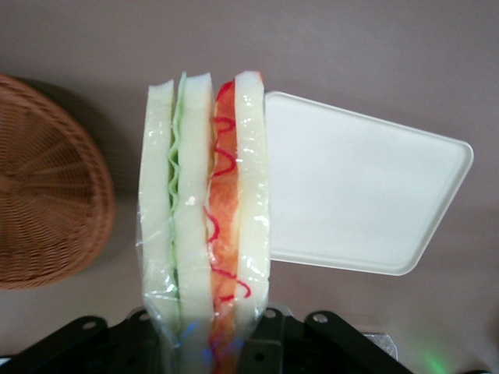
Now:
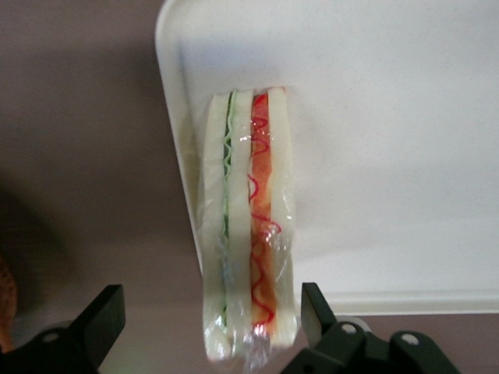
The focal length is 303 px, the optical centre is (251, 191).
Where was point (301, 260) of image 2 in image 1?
[275, 226]
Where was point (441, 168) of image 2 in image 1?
[346, 191]
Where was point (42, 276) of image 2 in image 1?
[119, 209]
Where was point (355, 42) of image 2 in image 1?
[326, 130]
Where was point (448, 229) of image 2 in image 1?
[345, 222]
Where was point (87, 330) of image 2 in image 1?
on the gripper
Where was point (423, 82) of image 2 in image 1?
[346, 152]
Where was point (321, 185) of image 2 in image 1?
[297, 187]
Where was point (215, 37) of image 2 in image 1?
[275, 112]
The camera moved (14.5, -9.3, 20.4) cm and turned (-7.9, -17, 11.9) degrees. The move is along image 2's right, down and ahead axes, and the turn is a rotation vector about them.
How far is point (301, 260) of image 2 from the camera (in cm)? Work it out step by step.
Same point in image 1: (275, 226)
Lens distortion: small
Corrected for the turn = (275, 226) rotated by (7.9, 17, -11.9) degrees = (373, 169)
Shift in y = 169 − 260 = -91 px
Pixels from centre = 169 − 191 = -22 px
Depth = (focal length × move down − pixels from centre × move ahead) / shift = (303 × (-9.3) − (-22) × 20.4) / (-91) = (-2817.9 − (-448.8)) / (-91) = -2369.1 / (-91) = 26.0 cm
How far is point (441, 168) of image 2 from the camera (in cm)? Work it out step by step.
Same point in image 1: (346, 191)
Lens distortion: small
Corrected for the turn = (346, 191) rotated by (7.9, 17, -11.9) degrees = (453, 112)
Shift in y = 112 − 168 = -56 px
Pixels from centre = 112 − 191 = -79 px
Depth = (focal length × move down − pixels from centre × move ahead) / shift = (303 × (-9.3) − (-79) × 20.4) / (-56) = (-2817.9 − (-1611.6)) / (-56) = -1206.3 / (-56) = 21.5 cm
